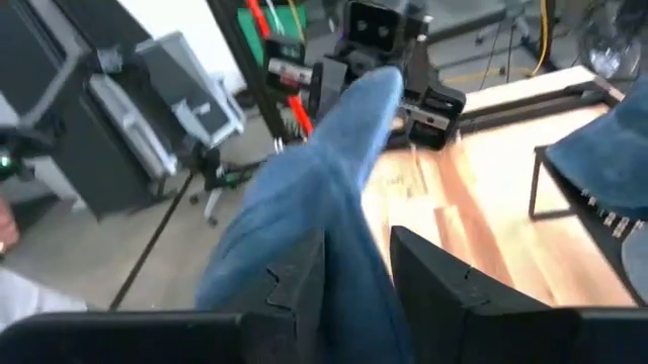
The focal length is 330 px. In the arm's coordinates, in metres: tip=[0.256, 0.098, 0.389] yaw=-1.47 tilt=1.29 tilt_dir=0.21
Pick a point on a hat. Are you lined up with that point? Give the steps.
Hat: pixel (599, 156)
Spot straight below the gripper: (361, 237)
Error right in the picture ≈ 0.232 m
Error up in the picture ≈ 0.229 m
Picture right, in the arm's axes = (cos(yaw), sin(yaw)) = (cos(-1.47), sin(-1.47)) = (0.101, -0.995)
Picture up, in the arm's axes = (-sin(yaw), cos(yaw)) = (0.995, 0.101)
Move = error right · picture right + error up · picture up = 0.232 · (0.101, -0.995) + 0.229 · (0.995, 0.101) = (0.251, -0.208) m
Goal = tip + move = (0.256, 0.098) + (0.251, -0.208) = (0.507, -0.110) m
Distance to move = √(0.251² + (-0.208)²) = 0.326 m
Lined up (within 0.02 m)? 0.326 ≥ 0.02, so no
